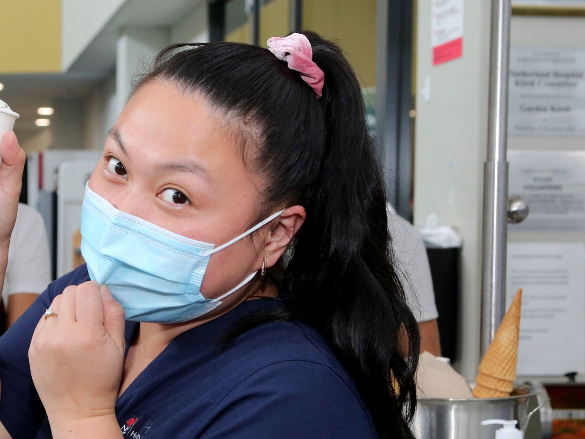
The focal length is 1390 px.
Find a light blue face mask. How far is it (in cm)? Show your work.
Pixel: (148, 262)
Opposite edges: (81, 230), (225, 297)
Size in the image = √((225 − 81)² + (297 − 230)²) = 159 px
Real size ≈ 14.9 cm
Distance = focal length × real size ÷ size in the image = 1390 × 14.9 ÷ 159 = 130.3 cm
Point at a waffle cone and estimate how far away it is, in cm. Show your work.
Pixel: (501, 356)
Opposite edges: (488, 397), (521, 289)
Size in the image = √((521 − 488)² + (397 − 289)²) = 113 px
Real size ≈ 12.9 cm
Distance = focal length × real size ÷ size in the image = 1390 × 12.9 ÷ 113 = 158.7 cm
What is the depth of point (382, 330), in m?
1.289
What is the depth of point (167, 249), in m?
1.279
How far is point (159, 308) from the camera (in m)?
1.327
